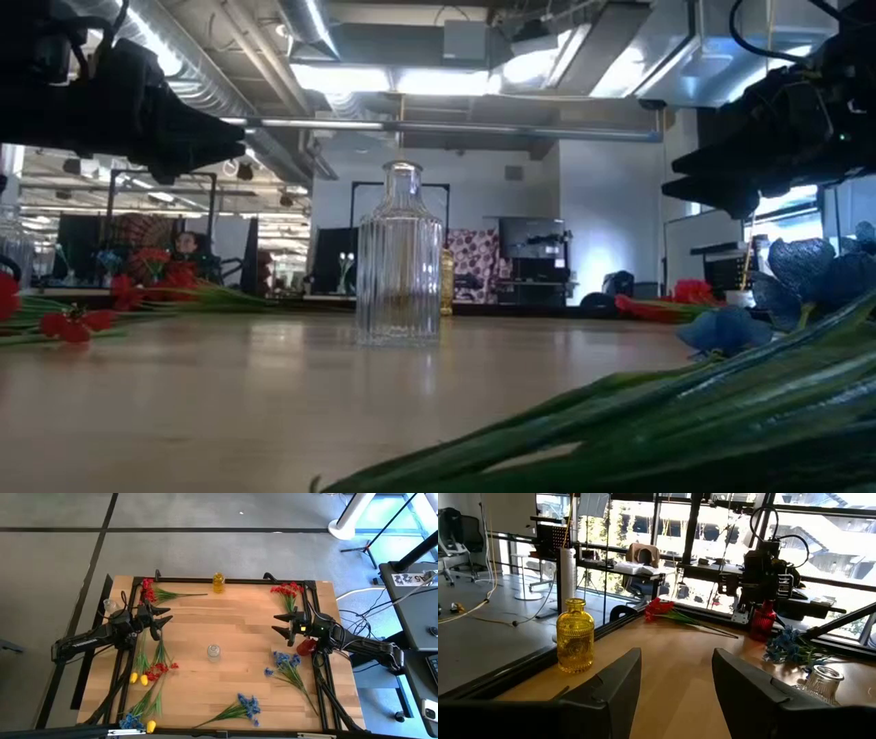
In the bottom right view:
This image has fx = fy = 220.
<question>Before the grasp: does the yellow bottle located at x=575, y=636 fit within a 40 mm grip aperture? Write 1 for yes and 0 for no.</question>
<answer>0</answer>
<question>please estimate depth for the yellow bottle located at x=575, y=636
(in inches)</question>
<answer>14.5 in, roughly.</answer>
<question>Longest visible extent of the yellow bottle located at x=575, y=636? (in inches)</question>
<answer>Maybe 5.1 in.</answer>
